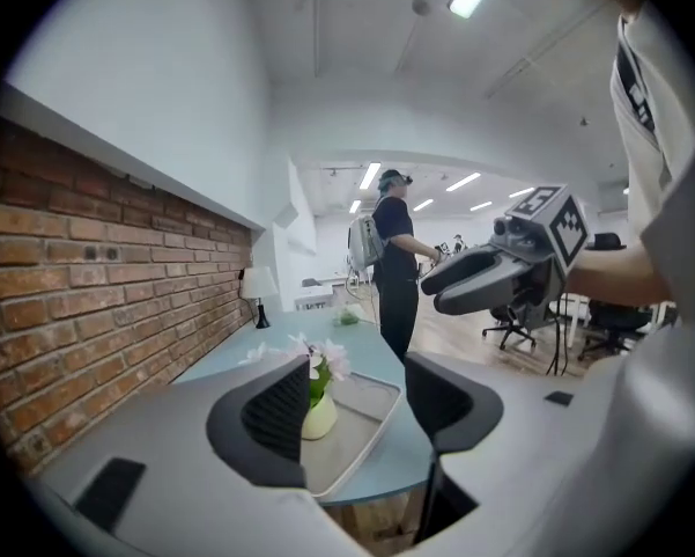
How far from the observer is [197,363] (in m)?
0.531

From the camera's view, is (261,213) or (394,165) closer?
(261,213)

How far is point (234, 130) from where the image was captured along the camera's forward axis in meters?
0.637

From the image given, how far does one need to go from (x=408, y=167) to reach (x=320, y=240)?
2.802 metres

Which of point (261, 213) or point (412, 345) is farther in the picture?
point (412, 345)

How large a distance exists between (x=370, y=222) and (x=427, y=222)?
418.6 cm

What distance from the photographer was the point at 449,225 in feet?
15.111

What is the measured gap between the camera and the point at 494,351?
1.387 m

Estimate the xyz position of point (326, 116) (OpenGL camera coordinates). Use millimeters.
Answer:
(-192, 1470, -1217)

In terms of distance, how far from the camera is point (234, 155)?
0.686 metres

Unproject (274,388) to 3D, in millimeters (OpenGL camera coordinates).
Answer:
(-37, -57, -79)

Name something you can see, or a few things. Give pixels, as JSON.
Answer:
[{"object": "tray", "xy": [355, 434]}]

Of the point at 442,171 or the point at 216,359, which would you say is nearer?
the point at 216,359

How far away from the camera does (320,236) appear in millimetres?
4621

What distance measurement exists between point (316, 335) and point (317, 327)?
0.103 m

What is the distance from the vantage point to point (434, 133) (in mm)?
1339

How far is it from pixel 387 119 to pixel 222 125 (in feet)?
4.828

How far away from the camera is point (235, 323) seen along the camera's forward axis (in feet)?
2.952
